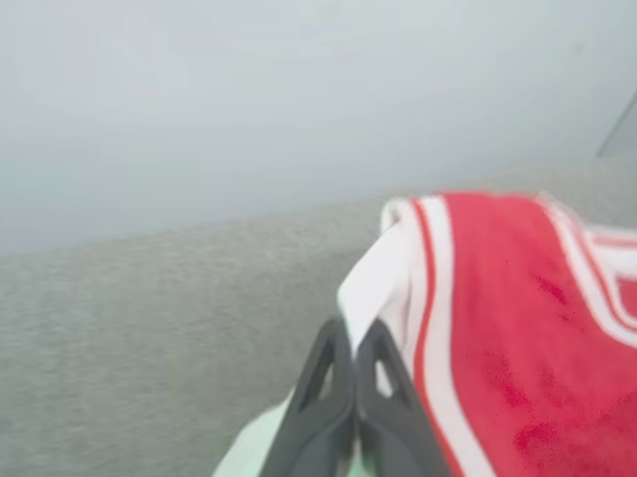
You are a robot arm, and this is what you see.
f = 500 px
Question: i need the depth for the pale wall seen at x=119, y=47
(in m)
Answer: 0.30

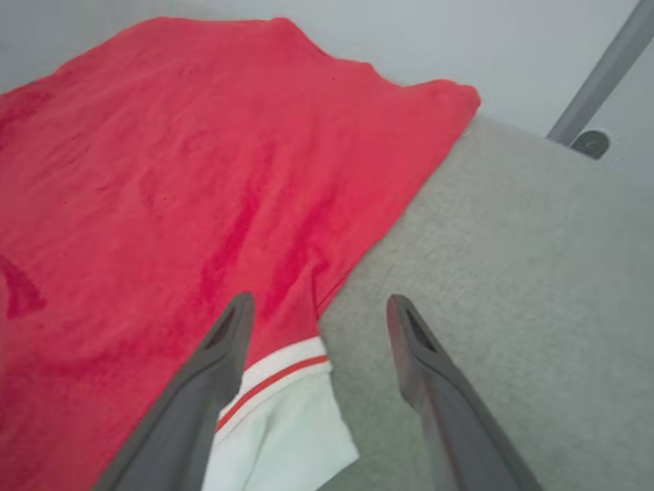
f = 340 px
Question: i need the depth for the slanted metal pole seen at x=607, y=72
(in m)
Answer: 0.42

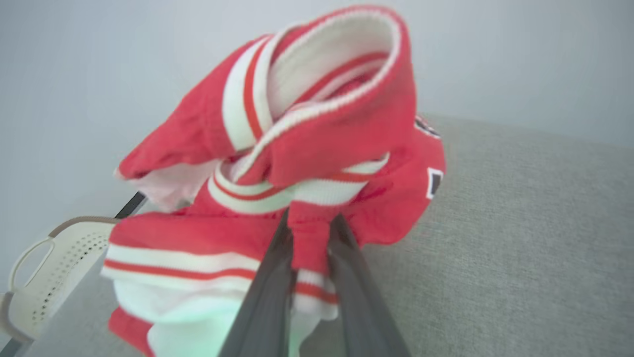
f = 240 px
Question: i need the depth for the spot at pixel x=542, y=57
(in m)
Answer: 0.30

